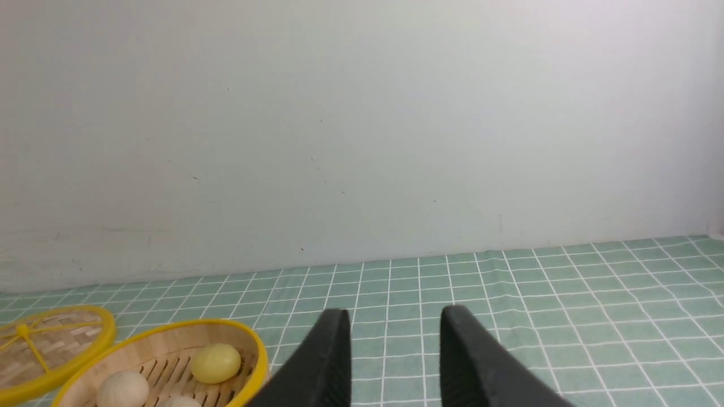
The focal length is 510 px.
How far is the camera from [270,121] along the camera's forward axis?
787mm

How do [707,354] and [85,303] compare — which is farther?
[85,303]

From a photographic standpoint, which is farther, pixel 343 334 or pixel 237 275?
pixel 237 275

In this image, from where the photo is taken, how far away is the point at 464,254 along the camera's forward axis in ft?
2.828

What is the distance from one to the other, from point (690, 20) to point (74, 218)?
0.996 m

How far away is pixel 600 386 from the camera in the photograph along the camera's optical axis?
541 millimetres

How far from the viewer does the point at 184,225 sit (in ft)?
2.865

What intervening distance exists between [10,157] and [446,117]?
0.711 meters

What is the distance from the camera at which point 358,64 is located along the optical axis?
29.30 inches

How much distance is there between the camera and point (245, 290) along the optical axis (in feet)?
2.769

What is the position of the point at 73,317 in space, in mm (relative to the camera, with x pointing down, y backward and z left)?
(158, -775, 449)

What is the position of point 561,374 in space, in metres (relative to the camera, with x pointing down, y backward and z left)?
(0.178, -0.566, -0.207)

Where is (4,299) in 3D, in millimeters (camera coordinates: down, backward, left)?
(157, -928, 665)

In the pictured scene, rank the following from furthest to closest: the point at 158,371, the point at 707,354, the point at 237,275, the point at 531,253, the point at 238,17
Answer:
the point at 237,275 > the point at 531,253 > the point at 238,17 > the point at 158,371 > the point at 707,354

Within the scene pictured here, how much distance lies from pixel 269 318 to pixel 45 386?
28.9 centimetres

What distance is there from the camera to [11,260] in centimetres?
92.5

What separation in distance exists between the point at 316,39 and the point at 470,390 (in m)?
0.710

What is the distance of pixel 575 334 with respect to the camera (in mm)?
627

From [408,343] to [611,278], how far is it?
0.314 meters

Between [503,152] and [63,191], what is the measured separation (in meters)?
0.723

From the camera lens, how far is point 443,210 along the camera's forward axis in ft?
2.738

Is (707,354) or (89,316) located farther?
(89,316)

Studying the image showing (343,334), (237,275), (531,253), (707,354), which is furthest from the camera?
(237,275)
